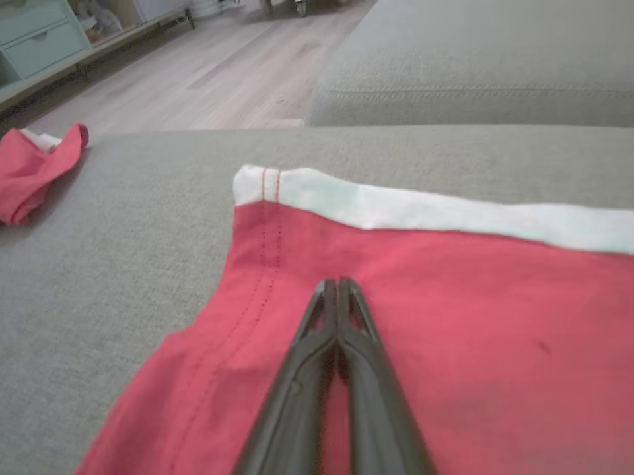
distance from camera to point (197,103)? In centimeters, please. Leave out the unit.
145.6
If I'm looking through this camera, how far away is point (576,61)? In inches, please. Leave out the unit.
13.4
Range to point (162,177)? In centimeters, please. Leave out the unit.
24.1
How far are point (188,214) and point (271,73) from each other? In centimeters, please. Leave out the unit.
155.8
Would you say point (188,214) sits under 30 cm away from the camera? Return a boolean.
true
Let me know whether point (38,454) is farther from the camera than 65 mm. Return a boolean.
true
